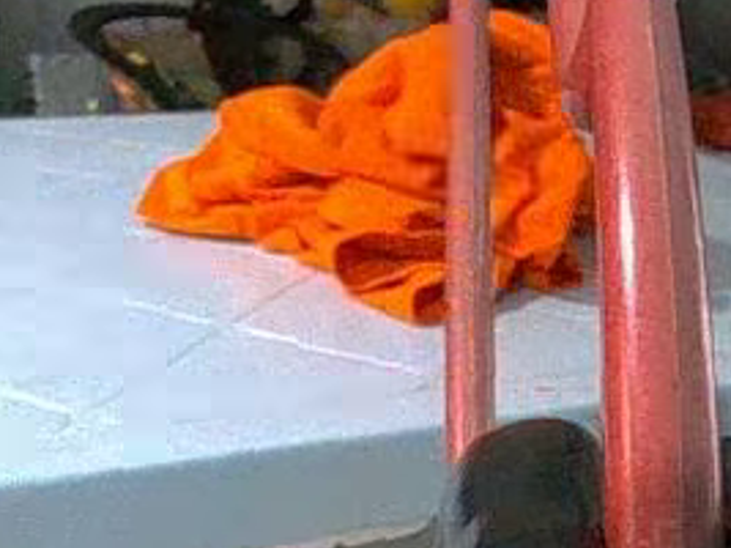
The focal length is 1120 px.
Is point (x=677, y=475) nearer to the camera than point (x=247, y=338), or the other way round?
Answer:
Point (x=677, y=475), I think.
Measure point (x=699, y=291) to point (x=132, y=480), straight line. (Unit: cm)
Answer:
Straight line: 34.9 centimeters.
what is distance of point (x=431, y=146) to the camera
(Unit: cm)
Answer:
Depth: 58.9 centimeters.
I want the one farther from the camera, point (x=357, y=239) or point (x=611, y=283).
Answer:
Point (x=357, y=239), I'd say.
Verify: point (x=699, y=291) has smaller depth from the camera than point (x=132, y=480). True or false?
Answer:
True
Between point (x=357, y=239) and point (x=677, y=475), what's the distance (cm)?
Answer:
That's roughly 51.6 centimeters.
